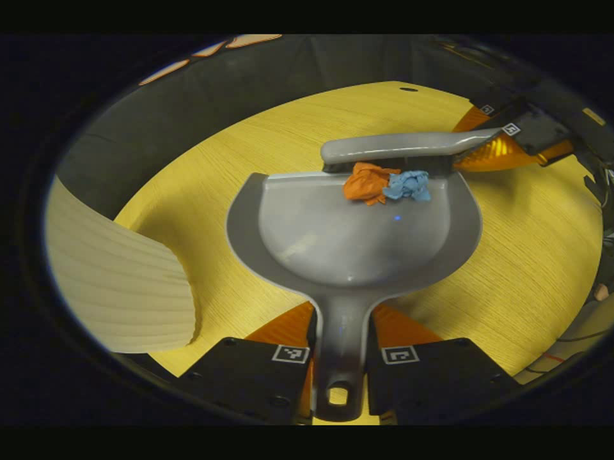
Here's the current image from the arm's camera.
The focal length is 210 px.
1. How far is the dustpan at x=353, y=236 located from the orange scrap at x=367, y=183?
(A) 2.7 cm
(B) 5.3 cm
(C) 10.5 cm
B
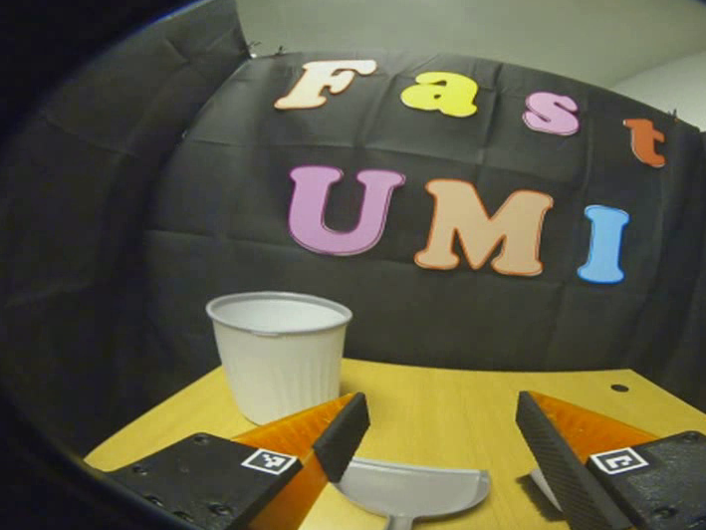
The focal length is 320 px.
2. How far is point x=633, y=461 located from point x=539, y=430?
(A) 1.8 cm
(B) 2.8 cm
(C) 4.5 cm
C
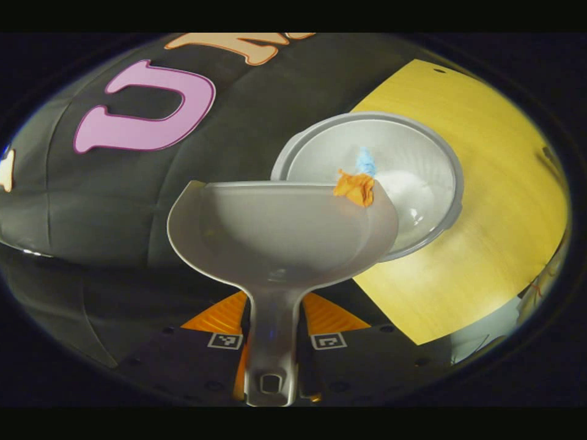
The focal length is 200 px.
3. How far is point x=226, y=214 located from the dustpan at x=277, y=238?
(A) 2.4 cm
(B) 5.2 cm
B
